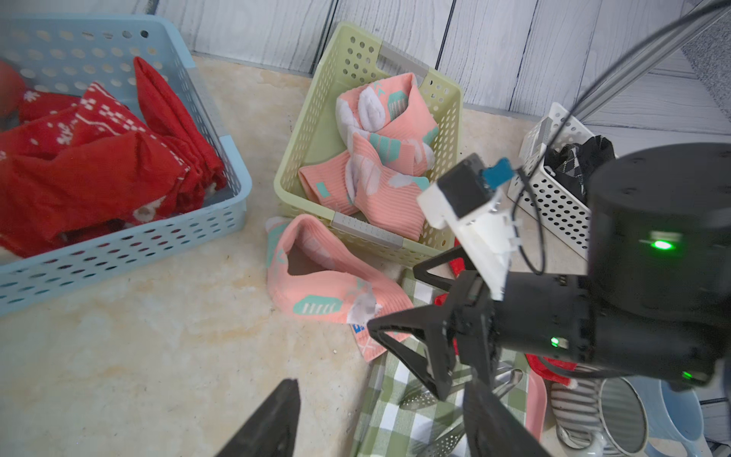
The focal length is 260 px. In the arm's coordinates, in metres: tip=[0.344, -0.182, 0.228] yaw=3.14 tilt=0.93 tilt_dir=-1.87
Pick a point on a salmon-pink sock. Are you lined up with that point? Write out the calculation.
Salmon-pink sock: pixel (316, 277)
Spot straight below the gripper: (302, 368)
Offset right in the picture ≈ -0.004 m
Offset up in the picture ≈ 0.072 m
Picture right, in the arm's axes = (cos(yaw), sin(yaw)) = (cos(3.14), sin(3.14)) = (-1.000, 0.002)
Picture up, in the arm's axes = (-sin(yaw), cos(yaw)) = (-0.002, -1.000)
Move = offset right × picture right + offset up × picture up = -0.004 × (-1.000, 0.002) + 0.072 × (-0.002, -1.000) = (0.004, -0.072) m
New position = tip + move = (0.344, -0.182) + (0.004, -0.072) = (0.348, -0.254) m
Length of the move = √(0.004² + (-0.072)²) = 0.072 m
Lined up (within 0.02 m)? 0.072 ≥ 0.02, so no
